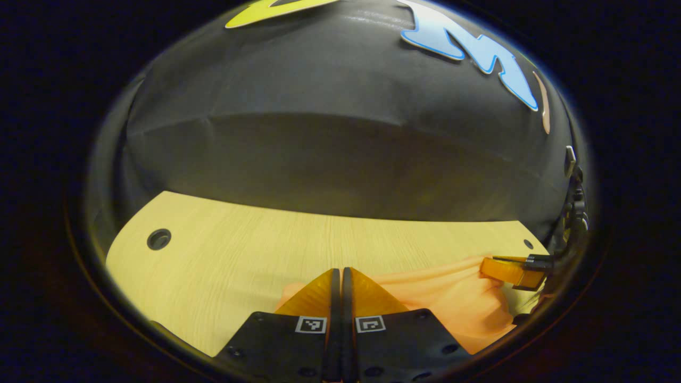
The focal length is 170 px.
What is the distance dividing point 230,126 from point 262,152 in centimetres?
7.4

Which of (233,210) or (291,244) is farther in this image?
(233,210)

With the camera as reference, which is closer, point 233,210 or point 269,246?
point 269,246

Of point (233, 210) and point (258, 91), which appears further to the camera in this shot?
point (233, 210)

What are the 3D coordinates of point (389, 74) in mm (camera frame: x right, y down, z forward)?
(68, -190, 174)

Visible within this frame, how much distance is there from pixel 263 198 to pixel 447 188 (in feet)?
1.08

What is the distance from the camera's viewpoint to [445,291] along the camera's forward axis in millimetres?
161

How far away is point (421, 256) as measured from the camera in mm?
227

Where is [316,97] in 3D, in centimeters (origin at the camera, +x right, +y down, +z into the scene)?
(-3.3, -14.7, 19.1)

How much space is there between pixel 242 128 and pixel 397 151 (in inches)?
9.18

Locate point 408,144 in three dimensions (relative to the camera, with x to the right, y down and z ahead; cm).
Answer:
(10.1, -8.4, 22.9)

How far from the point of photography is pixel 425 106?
196mm

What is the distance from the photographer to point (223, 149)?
0.22 metres

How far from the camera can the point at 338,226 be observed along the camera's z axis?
10.59 inches

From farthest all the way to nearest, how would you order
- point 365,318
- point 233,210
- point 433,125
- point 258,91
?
point 233,210 > point 433,125 > point 258,91 > point 365,318

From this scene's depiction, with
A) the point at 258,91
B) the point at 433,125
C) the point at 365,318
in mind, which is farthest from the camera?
the point at 433,125

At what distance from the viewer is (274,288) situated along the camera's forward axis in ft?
0.49

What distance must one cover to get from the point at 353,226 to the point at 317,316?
0.687 feet

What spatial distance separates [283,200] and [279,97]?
7.18 inches

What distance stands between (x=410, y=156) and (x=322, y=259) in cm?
21.1

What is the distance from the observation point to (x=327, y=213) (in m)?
0.29

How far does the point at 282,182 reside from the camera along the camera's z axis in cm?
25.2

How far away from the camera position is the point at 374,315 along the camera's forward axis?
6.4 cm
